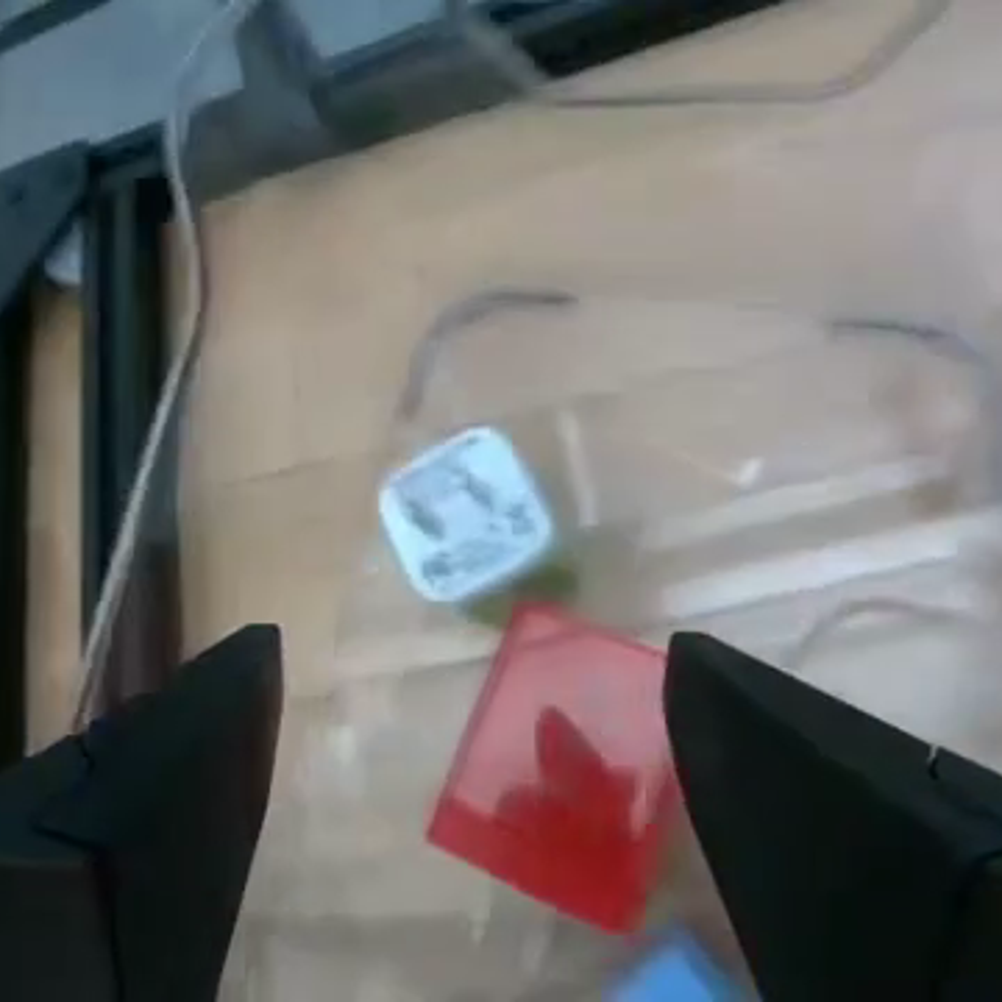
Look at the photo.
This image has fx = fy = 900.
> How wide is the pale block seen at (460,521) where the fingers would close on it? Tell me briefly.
33 mm wide.
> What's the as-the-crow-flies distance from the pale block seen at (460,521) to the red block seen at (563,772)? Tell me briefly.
Roughly 56 mm.
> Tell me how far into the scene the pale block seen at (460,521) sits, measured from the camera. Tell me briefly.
Maybe 192 mm.
